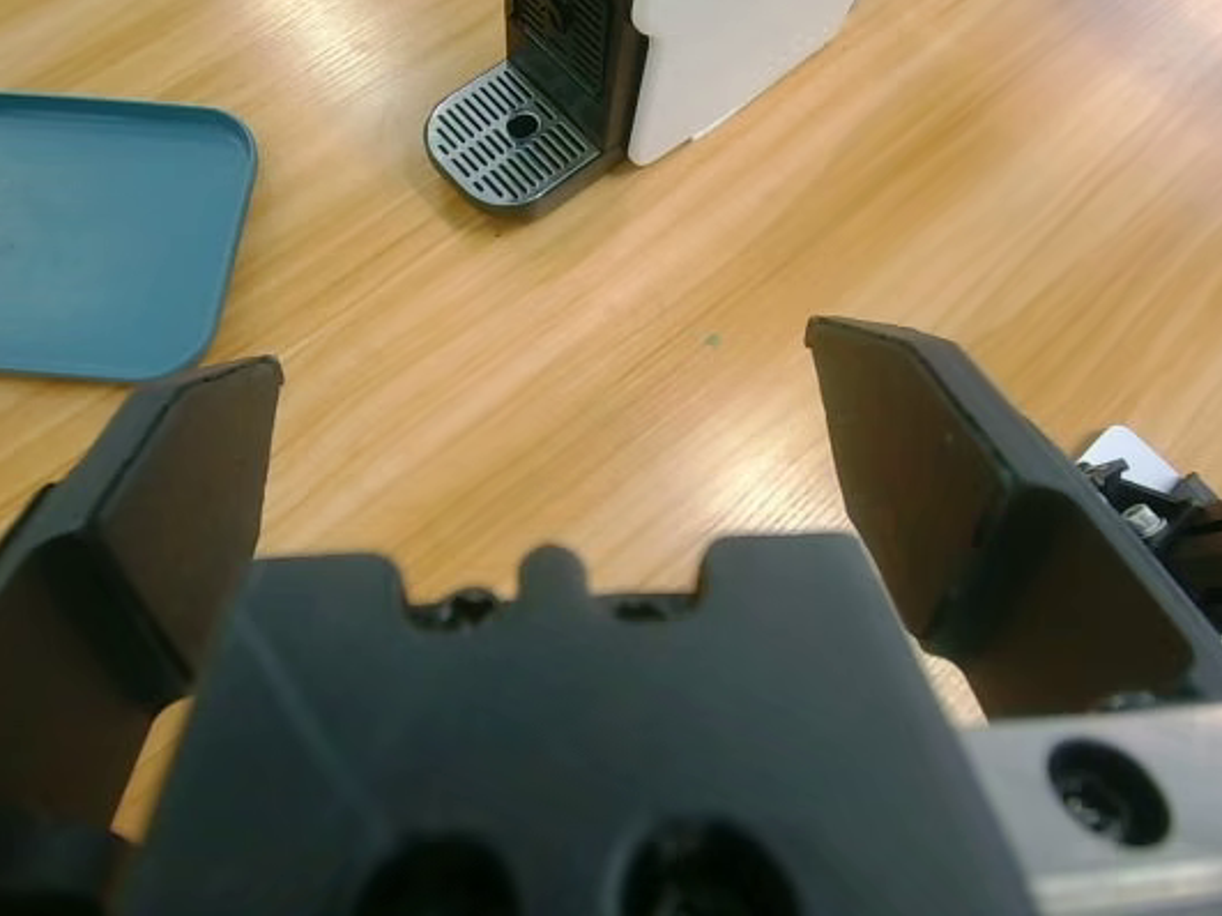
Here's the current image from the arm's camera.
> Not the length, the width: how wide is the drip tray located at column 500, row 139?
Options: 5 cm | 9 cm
9 cm
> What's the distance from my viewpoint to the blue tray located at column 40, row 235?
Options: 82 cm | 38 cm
38 cm
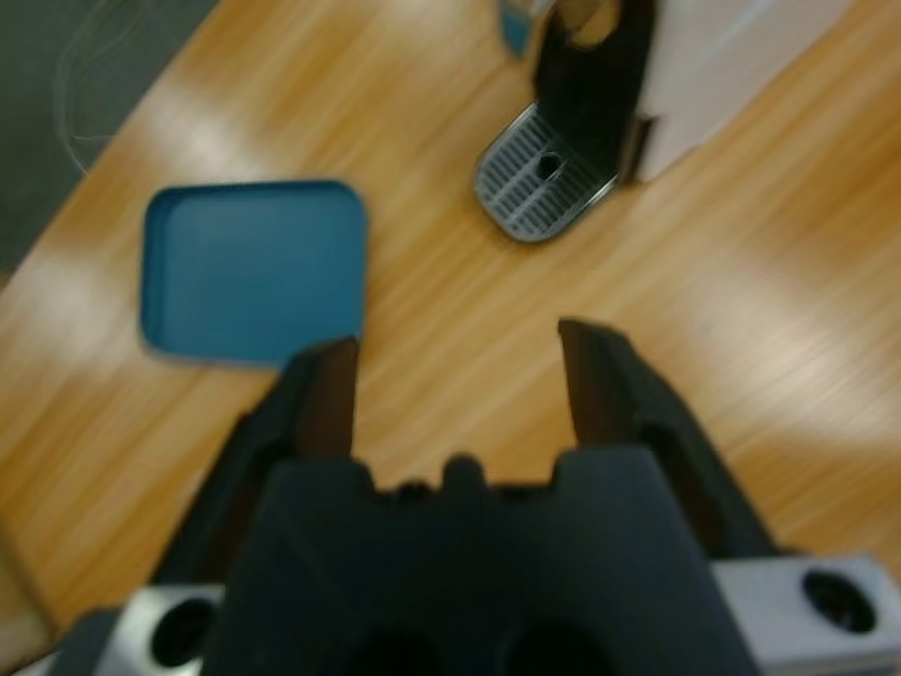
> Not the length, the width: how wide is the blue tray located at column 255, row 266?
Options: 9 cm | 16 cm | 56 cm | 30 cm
16 cm
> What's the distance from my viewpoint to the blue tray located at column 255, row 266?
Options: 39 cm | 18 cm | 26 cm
39 cm
